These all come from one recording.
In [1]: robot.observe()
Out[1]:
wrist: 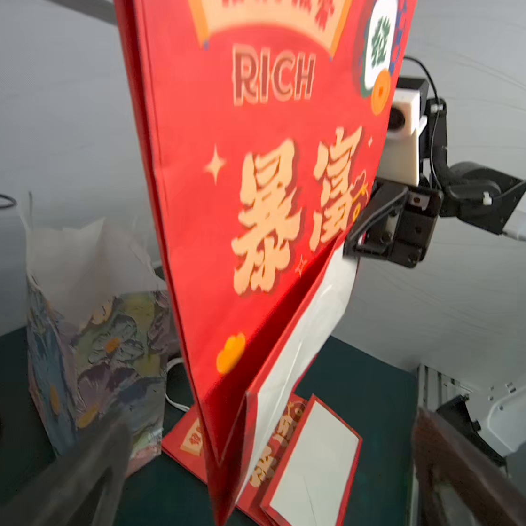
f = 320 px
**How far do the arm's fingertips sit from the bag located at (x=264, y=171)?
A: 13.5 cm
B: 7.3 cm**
B

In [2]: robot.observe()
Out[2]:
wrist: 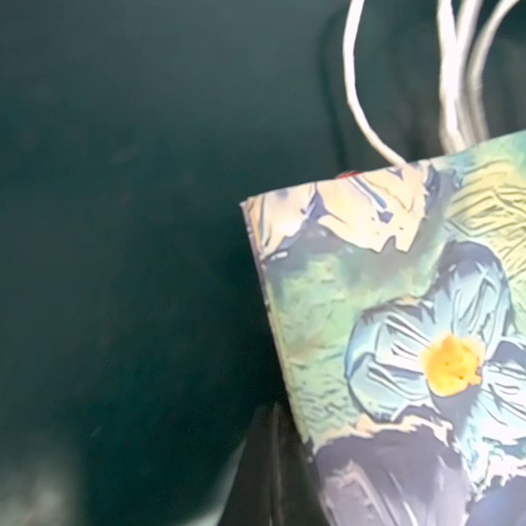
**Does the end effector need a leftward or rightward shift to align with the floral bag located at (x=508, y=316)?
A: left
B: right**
B

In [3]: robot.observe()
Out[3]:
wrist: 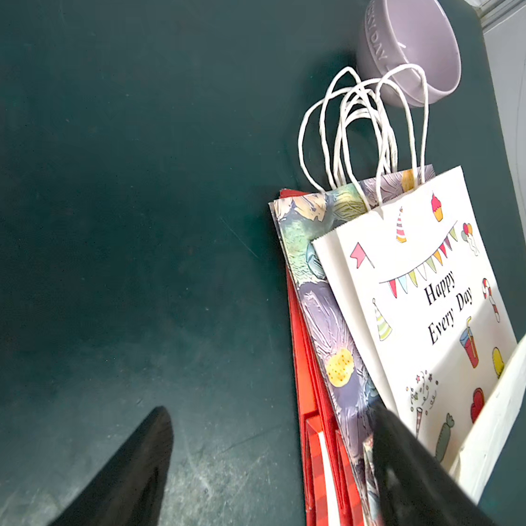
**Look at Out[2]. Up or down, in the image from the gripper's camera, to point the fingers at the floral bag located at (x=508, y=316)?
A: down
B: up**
B

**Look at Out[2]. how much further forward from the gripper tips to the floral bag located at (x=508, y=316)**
1.9 cm.

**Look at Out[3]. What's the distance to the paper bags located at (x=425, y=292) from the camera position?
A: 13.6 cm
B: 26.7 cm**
B

